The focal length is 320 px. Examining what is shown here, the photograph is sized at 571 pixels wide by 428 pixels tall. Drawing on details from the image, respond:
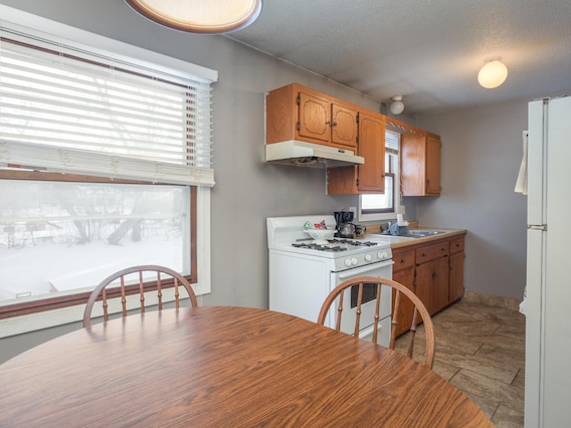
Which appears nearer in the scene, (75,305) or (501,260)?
(75,305)

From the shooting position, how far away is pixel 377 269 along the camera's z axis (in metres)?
2.51

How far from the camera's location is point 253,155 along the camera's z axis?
2475 millimetres

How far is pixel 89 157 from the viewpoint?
1660 millimetres

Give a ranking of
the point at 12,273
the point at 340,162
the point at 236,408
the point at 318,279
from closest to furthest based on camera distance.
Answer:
the point at 236,408, the point at 12,273, the point at 318,279, the point at 340,162

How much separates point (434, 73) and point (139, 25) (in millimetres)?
2488

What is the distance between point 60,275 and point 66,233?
217mm

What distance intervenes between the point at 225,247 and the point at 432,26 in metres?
2.05

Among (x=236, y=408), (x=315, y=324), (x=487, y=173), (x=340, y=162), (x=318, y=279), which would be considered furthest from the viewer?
(x=487, y=173)

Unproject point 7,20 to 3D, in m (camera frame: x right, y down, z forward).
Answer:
(-1.22, -0.85, 1.43)

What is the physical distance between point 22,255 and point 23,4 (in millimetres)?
1162

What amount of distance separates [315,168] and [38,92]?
206cm

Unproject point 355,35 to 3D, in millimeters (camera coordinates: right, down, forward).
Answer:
(495, -1261, 2279)

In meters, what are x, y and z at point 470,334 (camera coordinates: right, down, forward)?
(1.78, 1.15, 3.09)

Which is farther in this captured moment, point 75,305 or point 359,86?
point 359,86

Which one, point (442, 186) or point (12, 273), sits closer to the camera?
point (12, 273)

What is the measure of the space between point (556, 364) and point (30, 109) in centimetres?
272

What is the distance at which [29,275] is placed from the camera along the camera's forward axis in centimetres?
156

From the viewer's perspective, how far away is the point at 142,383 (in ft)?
2.65

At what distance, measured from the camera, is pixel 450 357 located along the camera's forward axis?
2.61m

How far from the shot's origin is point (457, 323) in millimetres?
3376

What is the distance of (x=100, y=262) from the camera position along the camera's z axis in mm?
1800

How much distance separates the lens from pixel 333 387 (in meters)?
0.79
